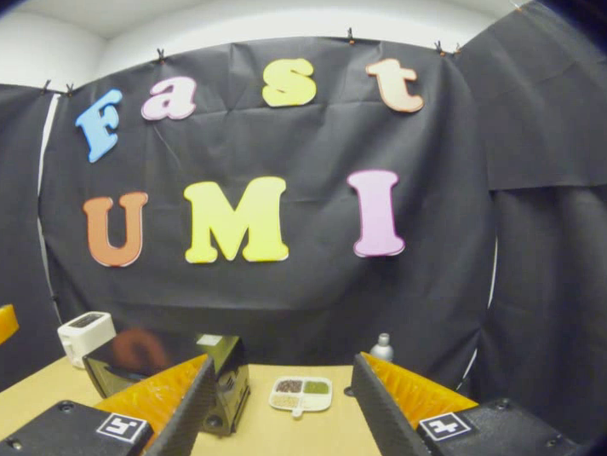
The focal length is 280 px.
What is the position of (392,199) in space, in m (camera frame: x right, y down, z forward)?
(0.291, -0.112, 0.864)

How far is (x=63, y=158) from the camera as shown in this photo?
797 mm

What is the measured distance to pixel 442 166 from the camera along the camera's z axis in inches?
35.18

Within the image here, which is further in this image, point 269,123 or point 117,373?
point 269,123

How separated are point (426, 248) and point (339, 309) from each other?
1.232 feet

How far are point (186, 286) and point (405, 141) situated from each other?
981 millimetres

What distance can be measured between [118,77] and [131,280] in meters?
1.149

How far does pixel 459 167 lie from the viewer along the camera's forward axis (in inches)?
34.96

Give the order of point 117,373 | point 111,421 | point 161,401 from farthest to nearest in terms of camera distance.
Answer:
point 117,373 → point 161,401 → point 111,421

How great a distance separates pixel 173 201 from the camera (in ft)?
2.977

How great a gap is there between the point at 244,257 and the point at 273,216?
17.9 cm

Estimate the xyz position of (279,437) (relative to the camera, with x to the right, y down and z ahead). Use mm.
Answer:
(-38, 507, 422)

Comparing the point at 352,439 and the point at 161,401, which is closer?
the point at 161,401

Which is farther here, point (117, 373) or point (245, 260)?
point (245, 260)

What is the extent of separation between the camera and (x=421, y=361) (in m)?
0.837

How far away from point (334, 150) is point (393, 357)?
2.802ft

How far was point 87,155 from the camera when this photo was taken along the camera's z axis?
85.3 cm

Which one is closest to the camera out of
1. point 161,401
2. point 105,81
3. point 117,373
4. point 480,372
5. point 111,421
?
point 111,421

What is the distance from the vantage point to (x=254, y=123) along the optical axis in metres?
0.949

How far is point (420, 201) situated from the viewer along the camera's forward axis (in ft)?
2.893

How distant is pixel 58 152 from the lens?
2.574 feet

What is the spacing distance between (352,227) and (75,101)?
4.908ft

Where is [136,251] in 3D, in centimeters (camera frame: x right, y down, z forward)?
(-61.4, 8.7, 87.4)
